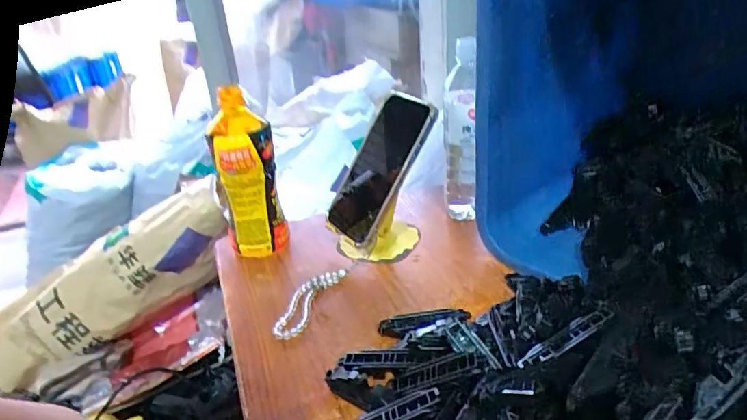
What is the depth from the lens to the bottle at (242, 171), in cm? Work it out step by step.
Opposite edges: (226, 85), (269, 255)
True size across the view: about 20.0 cm
Size in the image = sqrt((269 - 226)^2 + (255 - 85)^2) = 175 px
Focal length: about 490 px
Distance = focal length * true size / size in the image = 490 * 20.0 / 175 = 56.0 cm
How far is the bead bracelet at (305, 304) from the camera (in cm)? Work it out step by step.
Opposite edges: (330, 271), (277, 339)
True size across the view: about 8.6 cm
Size in the image = sqrt((330 - 277)^2 + (339 - 271)^2) = 86 px
Distance = focal length * true size / size in the image = 490 * 8.6 / 86 = 49.0 cm
